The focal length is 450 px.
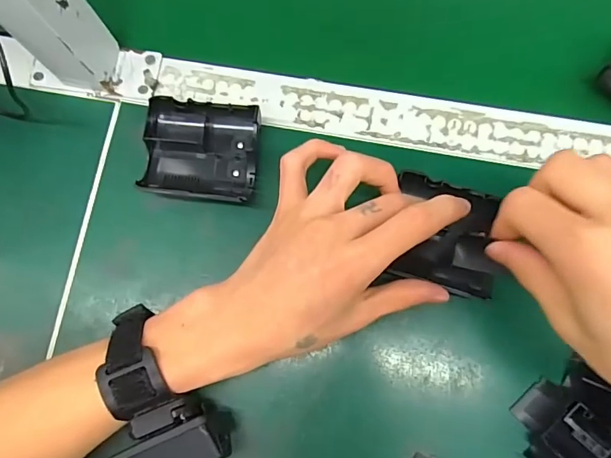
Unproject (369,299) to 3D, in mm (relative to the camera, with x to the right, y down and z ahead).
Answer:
(39, 43, 273)

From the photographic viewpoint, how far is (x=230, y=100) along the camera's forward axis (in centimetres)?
35.0

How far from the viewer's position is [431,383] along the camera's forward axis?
29.8 centimetres

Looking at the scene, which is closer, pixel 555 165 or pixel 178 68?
pixel 555 165

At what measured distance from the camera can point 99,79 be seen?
0.341 m

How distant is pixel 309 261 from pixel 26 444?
19.1cm

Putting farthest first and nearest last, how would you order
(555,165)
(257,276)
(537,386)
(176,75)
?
(176,75) > (537,386) > (257,276) > (555,165)

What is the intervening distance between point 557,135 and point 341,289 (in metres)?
0.207

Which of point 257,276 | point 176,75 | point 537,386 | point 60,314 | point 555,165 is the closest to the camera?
point 555,165

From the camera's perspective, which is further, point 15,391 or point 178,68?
point 178,68

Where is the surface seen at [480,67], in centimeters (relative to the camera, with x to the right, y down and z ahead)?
(18.7, -17.2, 49.8)

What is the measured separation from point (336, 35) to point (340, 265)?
358 millimetres

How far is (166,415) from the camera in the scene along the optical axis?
267mm

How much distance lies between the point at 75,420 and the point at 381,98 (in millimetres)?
294

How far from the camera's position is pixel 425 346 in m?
0.303

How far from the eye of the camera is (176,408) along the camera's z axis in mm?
268

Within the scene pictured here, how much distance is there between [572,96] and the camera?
453 mm

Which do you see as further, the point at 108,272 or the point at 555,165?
the point at 108,272

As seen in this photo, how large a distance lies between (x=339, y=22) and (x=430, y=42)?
3.95 inches

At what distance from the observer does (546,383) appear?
29.1 centimetres

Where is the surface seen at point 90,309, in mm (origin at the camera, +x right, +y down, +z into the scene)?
(-154, 58, 321)

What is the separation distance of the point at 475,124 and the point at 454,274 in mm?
113

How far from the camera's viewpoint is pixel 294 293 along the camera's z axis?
9.75 inches
